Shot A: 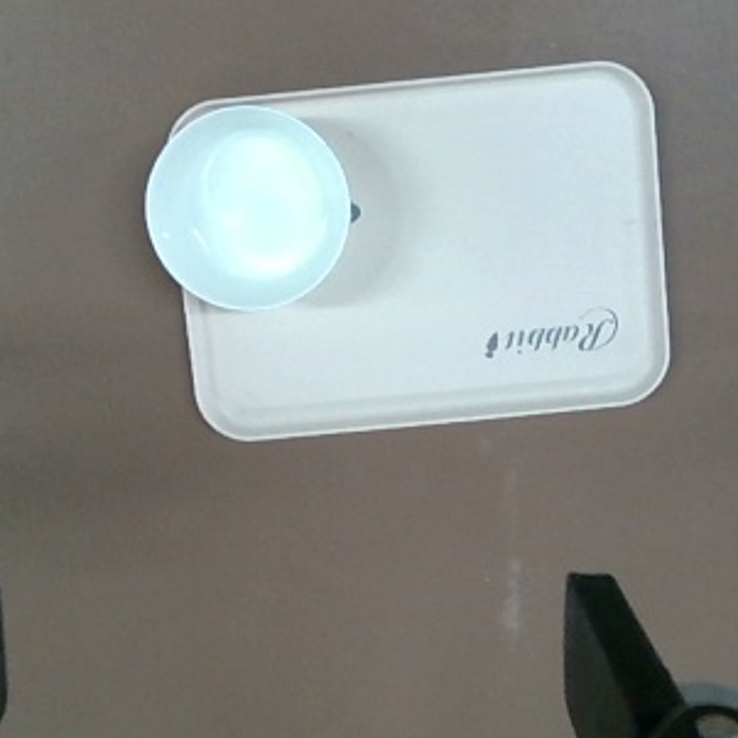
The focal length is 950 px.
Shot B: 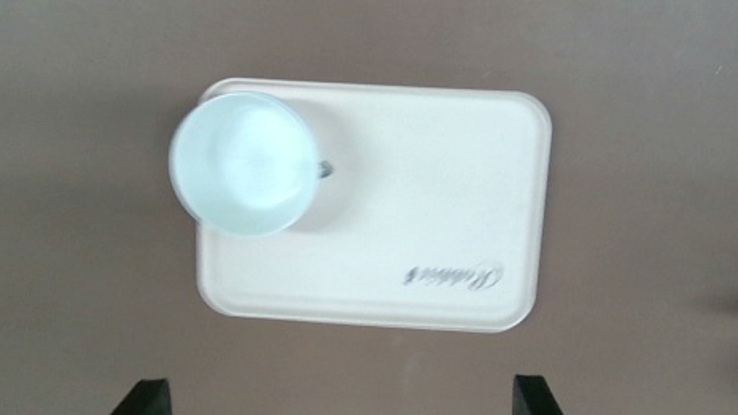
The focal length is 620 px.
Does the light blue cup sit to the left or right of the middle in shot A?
left

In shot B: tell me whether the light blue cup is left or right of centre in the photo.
left

